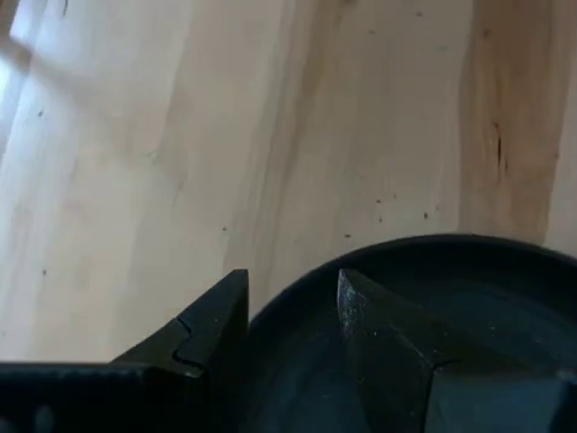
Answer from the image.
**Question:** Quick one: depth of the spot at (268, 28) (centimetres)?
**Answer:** 19.4 centimetres

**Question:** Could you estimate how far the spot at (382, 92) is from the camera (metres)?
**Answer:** 0.184 metres

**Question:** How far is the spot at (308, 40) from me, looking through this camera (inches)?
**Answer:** 7.5 inches

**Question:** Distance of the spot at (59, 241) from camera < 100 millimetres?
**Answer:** No

